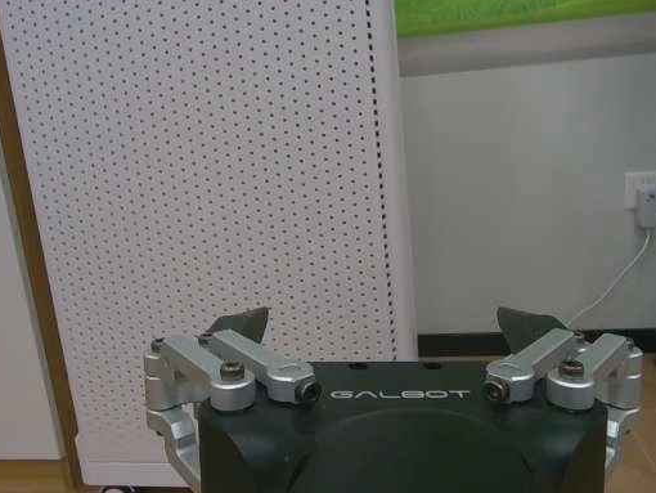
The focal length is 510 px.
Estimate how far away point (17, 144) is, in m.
0.79
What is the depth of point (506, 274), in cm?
121.0
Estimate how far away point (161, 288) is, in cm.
74.7
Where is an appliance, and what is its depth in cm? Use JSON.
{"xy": [188, 169], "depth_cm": 70.3}
